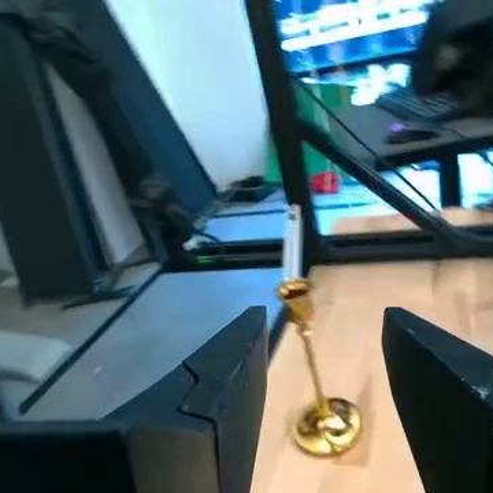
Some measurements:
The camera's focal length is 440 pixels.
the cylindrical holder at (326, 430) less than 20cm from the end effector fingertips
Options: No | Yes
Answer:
No
